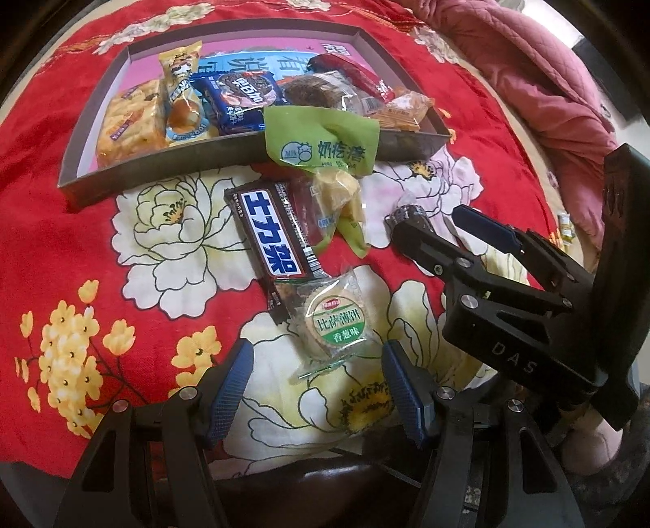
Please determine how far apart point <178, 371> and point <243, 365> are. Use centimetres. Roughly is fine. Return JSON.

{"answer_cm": 4}

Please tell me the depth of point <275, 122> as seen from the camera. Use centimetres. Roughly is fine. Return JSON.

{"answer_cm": 12}

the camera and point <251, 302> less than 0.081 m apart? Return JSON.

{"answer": false}

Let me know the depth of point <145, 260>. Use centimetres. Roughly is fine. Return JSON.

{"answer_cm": 12}

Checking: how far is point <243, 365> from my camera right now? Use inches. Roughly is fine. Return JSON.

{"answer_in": 4}

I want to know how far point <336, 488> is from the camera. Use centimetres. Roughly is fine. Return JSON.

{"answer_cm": 15}

